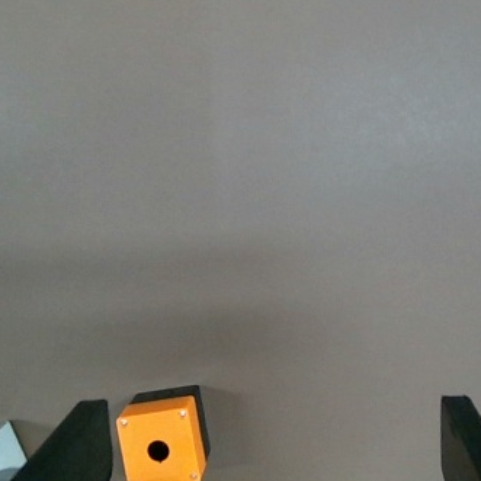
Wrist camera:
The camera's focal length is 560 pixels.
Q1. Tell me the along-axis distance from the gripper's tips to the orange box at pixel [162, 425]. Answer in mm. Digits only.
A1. 362

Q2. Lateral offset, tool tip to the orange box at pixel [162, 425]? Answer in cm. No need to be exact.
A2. left by 13

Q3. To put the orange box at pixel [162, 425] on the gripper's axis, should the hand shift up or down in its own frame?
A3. down

